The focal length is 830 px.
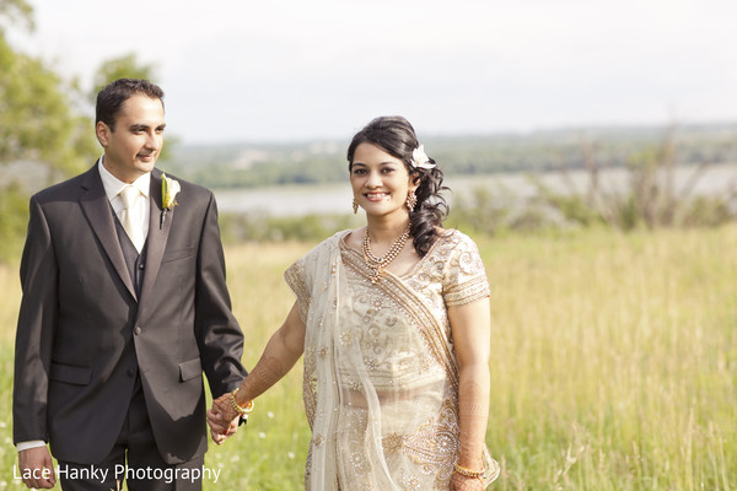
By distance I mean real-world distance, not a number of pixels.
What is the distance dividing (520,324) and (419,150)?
209 inches

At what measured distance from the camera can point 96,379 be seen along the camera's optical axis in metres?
3.06

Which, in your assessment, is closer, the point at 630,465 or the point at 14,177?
the point at 630,465

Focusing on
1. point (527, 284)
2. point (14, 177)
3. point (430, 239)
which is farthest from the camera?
point (14, 177)

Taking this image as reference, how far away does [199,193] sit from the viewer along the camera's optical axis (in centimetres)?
331

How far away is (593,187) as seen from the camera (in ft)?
63.7

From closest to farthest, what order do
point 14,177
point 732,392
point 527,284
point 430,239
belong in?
point 430,239, point 732,392, point 527,284, point 14,177

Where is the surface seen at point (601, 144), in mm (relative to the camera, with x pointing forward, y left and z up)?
(19594, -5505, 2396)

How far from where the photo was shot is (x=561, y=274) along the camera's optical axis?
39.1 ft

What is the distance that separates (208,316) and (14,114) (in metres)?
18.3

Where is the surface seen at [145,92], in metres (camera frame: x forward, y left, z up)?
(3.04, 0.82, 0.56)

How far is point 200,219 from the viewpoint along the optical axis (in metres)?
3.30

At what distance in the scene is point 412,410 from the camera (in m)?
2.84

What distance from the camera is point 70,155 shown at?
2036 centimetres

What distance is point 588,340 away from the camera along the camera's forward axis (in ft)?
21.7

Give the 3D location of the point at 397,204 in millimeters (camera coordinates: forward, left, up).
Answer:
(2893, -101, 144)

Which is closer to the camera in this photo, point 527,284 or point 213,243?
point 213,243

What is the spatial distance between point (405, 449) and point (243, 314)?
6.99 m

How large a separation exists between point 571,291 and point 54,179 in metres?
15.2

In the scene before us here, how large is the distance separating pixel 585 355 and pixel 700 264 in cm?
659

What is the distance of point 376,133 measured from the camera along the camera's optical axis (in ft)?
9.42

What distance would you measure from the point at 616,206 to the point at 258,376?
17.7m

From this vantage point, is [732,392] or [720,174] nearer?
[732,392]
